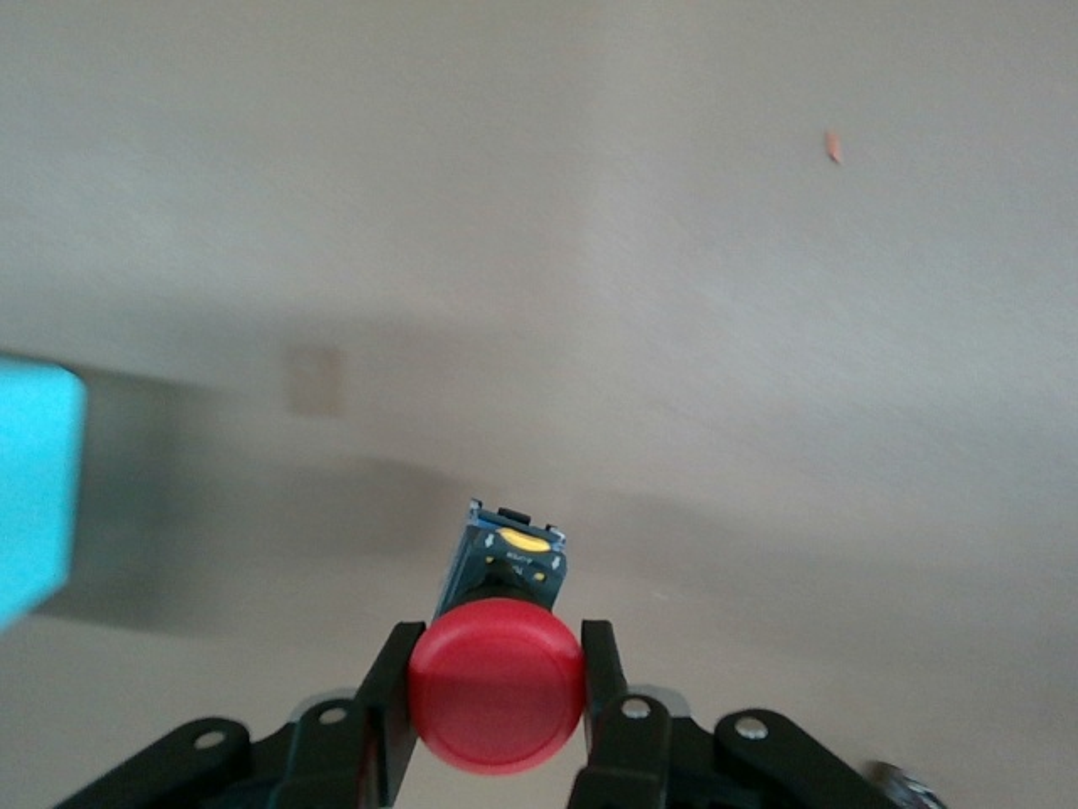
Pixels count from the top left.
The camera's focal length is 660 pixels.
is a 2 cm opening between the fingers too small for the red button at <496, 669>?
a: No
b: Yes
b
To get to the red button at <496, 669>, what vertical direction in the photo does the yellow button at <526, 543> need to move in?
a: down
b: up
a
